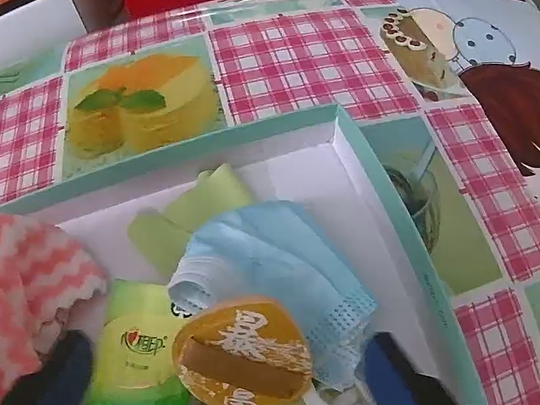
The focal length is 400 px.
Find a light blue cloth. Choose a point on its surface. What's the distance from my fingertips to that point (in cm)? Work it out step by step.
Where the fingertips would meet: at (227, 335), depth: about 12.9 cm
Light blue cloth: at (269, 249), depth: about 16.0 cm
Forward = object depth - fingertip depth = 16.0 - 12.9 = 3.1 cm
Right of the fingertips: about 1.7 cm
Down from the fingertips: about -2.7 cm
Total distance = sqrt(forward^2 + right^2 + down^2) = sqrt(3.1^2 + 1.7^2 + (-2.7)^2) = 4.4 cm
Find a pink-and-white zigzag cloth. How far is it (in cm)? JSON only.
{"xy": [6, 276], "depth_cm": 15.7}
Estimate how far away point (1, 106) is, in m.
0.292
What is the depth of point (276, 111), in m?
0.243
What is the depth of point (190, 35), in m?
0.289
